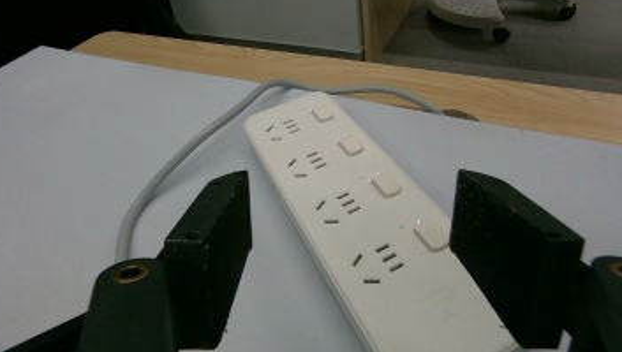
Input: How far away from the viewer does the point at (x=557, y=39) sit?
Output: 1543 mm
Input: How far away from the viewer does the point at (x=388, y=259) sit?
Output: 190 mm
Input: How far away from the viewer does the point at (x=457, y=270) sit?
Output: 178 mm
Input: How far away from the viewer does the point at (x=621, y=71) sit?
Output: 1340 mm
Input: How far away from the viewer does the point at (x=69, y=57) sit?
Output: 498 mm
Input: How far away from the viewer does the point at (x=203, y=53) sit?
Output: 492 mm
